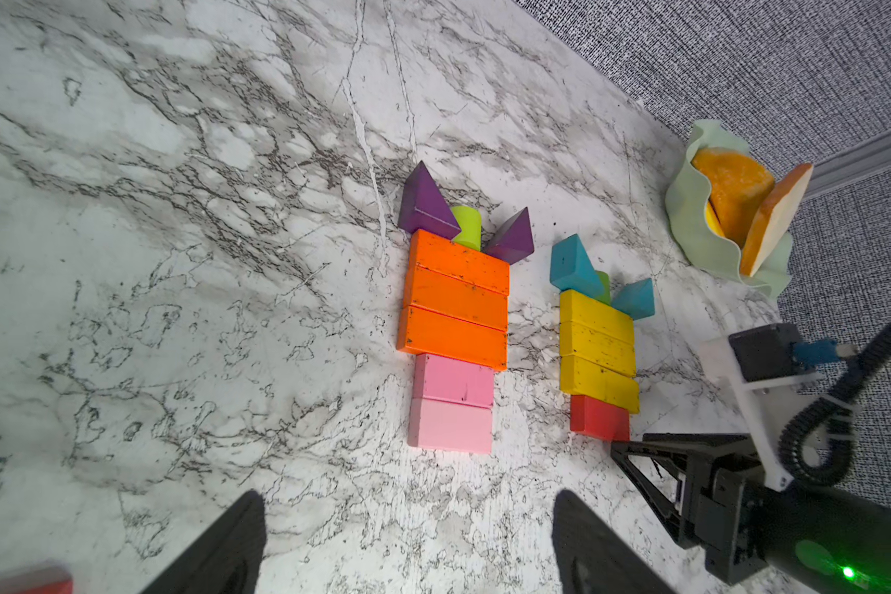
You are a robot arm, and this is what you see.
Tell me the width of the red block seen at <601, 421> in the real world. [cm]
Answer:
3.2 centimeters
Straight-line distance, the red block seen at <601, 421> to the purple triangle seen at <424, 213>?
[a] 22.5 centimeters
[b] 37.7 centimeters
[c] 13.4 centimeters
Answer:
[a] 22.5 centimeters
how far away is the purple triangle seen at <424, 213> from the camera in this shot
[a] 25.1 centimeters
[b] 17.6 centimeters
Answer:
[a] 25.1 centimeters
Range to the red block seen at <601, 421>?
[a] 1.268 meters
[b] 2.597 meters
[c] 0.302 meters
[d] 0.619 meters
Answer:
[c] 0.302 meters
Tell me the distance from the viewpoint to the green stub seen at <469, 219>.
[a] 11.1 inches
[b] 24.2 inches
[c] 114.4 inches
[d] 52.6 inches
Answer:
[a] 11.1 inches
